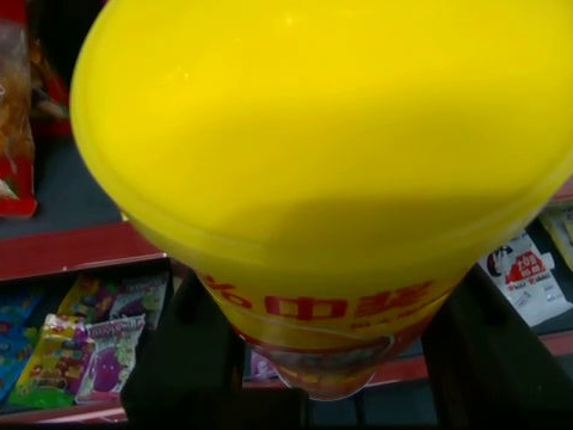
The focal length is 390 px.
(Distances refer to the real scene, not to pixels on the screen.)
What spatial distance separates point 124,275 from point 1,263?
0.43 metres

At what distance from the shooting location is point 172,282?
2.519 feet

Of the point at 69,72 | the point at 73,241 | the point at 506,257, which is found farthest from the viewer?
the point at 506,257

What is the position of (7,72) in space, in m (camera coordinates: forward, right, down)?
(0.411, -0.288, -0.147)

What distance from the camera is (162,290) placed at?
0.76 metres

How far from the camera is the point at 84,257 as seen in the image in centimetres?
36.2

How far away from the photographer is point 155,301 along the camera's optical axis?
0.75 meters

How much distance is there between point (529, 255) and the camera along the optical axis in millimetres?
703

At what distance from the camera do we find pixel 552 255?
28.67 inches

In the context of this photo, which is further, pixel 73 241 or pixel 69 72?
pixel 69 72

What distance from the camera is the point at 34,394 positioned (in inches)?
25.99

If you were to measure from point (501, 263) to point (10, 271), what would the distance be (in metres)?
0.73

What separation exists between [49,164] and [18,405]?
0.49 m

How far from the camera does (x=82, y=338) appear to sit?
70.4 centimetres

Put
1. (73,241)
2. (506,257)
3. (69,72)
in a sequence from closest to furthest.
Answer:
(73,241)
(69,72)
(506,257)

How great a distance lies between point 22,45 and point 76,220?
0.22 meters

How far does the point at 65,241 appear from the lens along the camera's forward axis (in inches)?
14.18

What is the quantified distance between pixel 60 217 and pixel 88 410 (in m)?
0.43

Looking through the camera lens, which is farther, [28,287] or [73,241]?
[28,287]

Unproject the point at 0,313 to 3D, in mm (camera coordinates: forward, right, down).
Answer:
(761, -552, 191)

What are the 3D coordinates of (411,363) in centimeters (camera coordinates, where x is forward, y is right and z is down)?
(65.3, 21.4, 25.5)

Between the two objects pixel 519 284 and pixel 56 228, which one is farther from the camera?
pixel 519 284

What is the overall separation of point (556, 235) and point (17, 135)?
891mm
